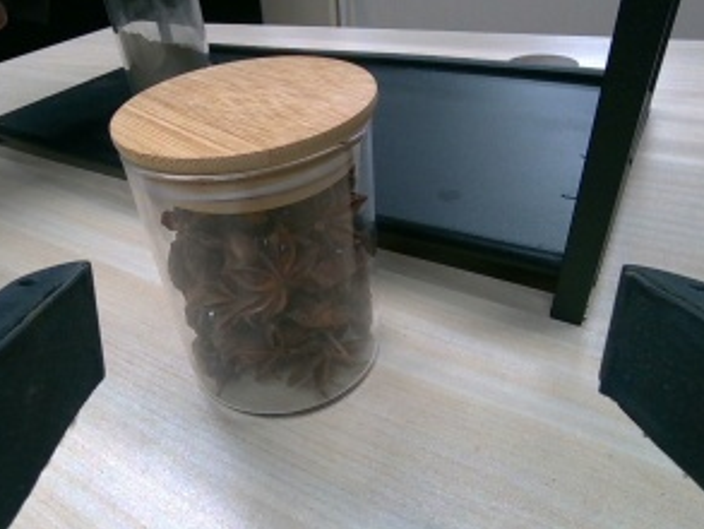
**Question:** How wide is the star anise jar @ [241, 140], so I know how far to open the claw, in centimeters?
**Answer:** The star anise jar @ [241, 140] is roughly 6 centimeters across.

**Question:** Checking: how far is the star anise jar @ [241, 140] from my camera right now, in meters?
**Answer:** The distance between the lens and the star anise jar @ [241, 140] is 0.11 meters.

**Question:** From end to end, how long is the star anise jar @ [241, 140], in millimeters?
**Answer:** The true length of the star anise jar @ [241, 140], not its pixel size, is 104 millimeters.

